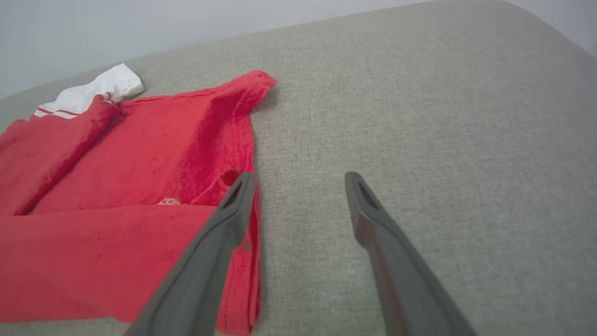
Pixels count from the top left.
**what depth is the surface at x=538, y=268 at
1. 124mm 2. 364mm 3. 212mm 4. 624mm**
1

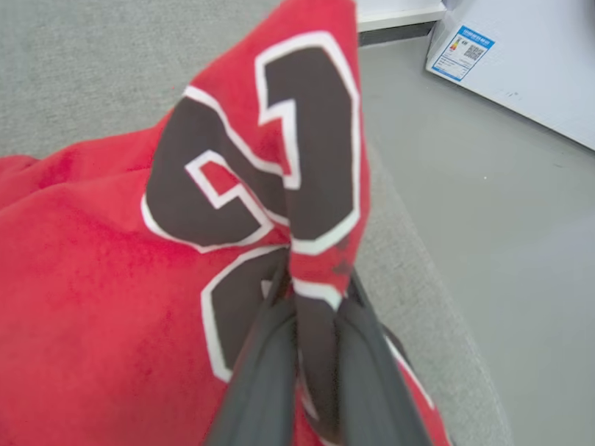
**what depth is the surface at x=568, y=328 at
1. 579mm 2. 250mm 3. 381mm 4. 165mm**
1

